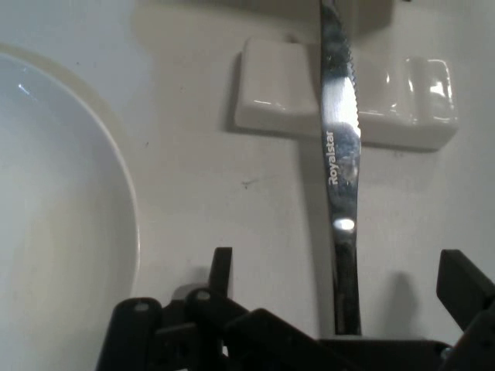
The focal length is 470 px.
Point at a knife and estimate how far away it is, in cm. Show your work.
Position in the image: (341, 133)
Endpoints: (325, 167), (358, 166)
Apparent size = √((358 − 325)² + (167 − 166)²) = 33 px
True size ≈ 1.5 cm
Depth = focal length × true size ÷ apparent size = 470 × 1.5 ÷ 33 = 21.4 cm
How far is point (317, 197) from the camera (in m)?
0.221
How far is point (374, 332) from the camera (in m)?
0.205
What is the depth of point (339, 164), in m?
0.210
